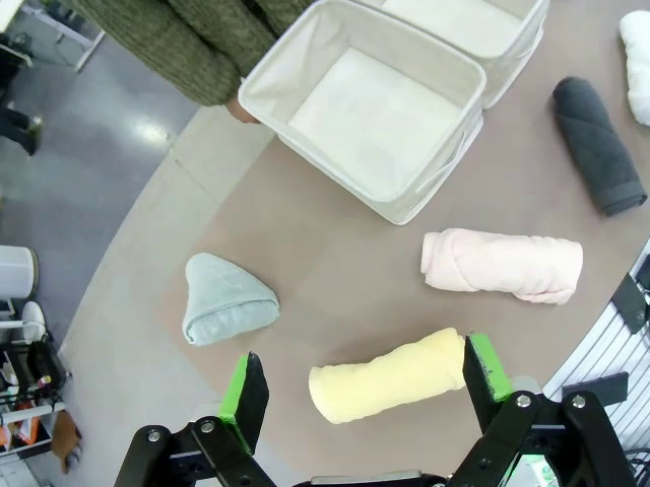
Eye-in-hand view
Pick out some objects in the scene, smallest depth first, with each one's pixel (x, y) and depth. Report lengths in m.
dark gray rolled towel: [607, 168], 0.383 m
pink rolled towel: [535, 269], 0.401 m
yellow rolled towel: [432, 366], 0.439 m
light blue folded towel: [225, 301], 0.468 m
white fabric storage bin: [502, 36], 0.496 m
white fabric storage bin: [383, 107], 0.555 m
white trash can: [18, 266], 2.045 m

